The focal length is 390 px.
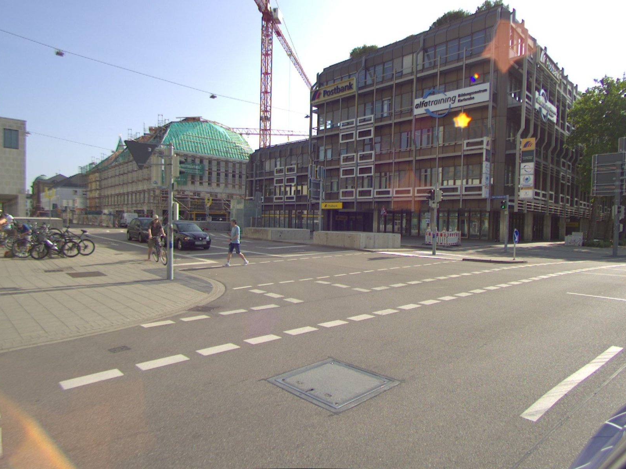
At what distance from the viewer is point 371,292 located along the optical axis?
29.5ft

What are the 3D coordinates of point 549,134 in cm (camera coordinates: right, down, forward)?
(2384, -968, 3943)

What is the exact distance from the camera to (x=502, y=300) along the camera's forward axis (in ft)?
26.6

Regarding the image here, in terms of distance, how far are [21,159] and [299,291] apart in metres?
59.9

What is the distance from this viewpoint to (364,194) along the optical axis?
45.3 meters

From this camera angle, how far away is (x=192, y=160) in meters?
69.5

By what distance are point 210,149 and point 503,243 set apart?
5514cm

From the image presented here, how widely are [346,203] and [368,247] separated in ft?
85.8

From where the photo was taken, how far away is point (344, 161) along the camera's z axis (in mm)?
46106

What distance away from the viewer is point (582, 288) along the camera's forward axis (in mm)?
9591

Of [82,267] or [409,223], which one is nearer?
[82,267]

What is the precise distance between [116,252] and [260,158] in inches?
1874

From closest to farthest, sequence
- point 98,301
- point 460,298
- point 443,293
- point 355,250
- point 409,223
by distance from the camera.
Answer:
1. point 98,301
2. point 460,298
3. point 443,293
4. point 355,250
5. point 409,223

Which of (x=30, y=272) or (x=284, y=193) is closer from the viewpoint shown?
(x=30, y=272)

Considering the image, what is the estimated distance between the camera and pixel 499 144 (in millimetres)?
35026

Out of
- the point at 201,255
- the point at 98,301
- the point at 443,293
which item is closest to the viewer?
the point at 98,301

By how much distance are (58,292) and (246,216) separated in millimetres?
42004

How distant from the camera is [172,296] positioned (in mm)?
8388

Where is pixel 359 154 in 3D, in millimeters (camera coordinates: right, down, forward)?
(5381, -8910, 44742)

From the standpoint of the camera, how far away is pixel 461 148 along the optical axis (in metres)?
37.4

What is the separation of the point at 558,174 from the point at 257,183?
42.4 metres

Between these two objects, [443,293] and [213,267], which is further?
[213,267]

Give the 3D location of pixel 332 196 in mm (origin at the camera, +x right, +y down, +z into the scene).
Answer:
(2446, -4698, 48912)
